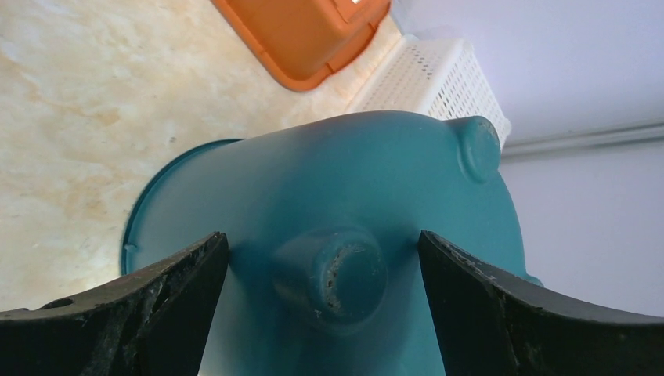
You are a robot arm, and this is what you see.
**How far is point (567,222) located from point (133,208)? Give it in cm. Round it. Just the number.**
57

**Identify the one closer to the camera: point (567,222) or point (133,208).**
point (133,208)

**Please tell me whether point (66,234) or point (581,114) is farther from the camera.**
point (581,114)

**What's the camera depth reading for point (326,111)? Give it in cm. Round it. Just the number.**
47

**How far does point (387,137) sit from point (581,114)? Give it in cm. Round it. Just the number.**
56

